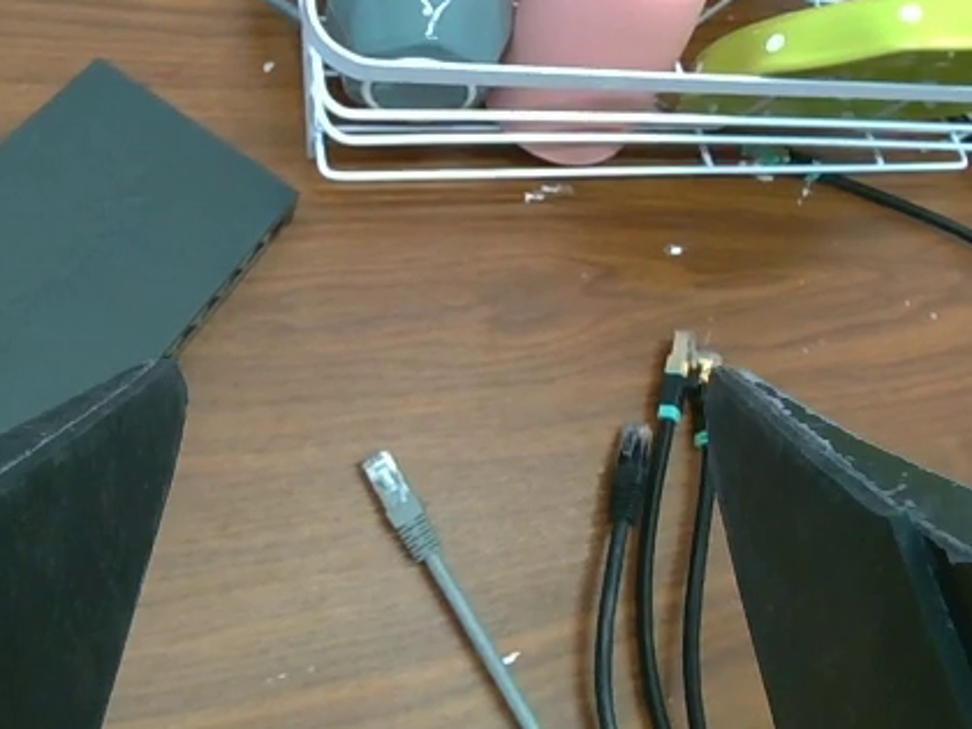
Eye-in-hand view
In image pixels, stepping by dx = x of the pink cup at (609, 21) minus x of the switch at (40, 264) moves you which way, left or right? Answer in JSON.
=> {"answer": "right"}
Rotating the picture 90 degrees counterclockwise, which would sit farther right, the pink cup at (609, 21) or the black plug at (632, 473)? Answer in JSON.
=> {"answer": "the black plug"}
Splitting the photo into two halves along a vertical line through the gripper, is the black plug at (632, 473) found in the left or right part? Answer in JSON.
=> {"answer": "right"}
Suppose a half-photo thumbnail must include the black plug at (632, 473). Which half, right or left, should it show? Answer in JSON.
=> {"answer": "right"}
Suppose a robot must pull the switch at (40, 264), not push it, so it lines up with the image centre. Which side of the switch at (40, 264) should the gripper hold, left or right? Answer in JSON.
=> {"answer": "right"}
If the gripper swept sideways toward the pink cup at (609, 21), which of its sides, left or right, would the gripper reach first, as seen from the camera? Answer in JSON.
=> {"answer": "left"}
